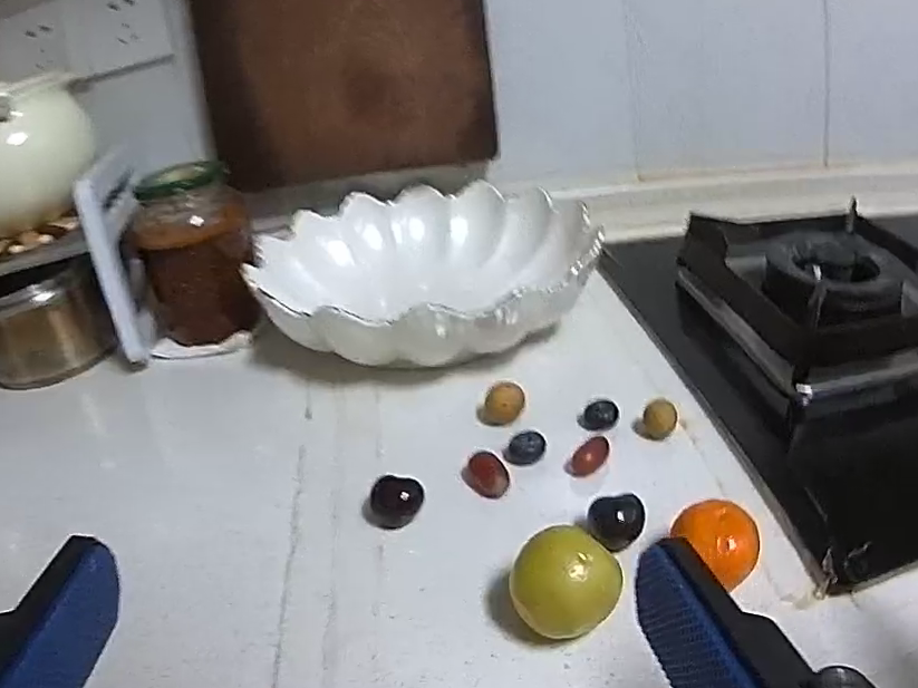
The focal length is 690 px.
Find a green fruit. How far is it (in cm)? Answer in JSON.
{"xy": [566, 583], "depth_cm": 26.0}
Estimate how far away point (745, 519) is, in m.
0.28
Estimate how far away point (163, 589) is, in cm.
33.9
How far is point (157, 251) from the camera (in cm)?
53.2
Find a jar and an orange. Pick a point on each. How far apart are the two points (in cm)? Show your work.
Jar: at (192, 265), depth ≈ 54.0 cm
Orange: at (716, 541), depth ≈ 27.0 cm
Offset across the image ≈ 33.7 cm
Depth offset = 54.0 − 27.0 = 27.0 cm
Straight-line distance = √(offset across the image² + depth offset²) = √(33.7² + 27.0²) = 43.2 cm
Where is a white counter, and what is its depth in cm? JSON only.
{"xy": [117, 488], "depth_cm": 42.3}
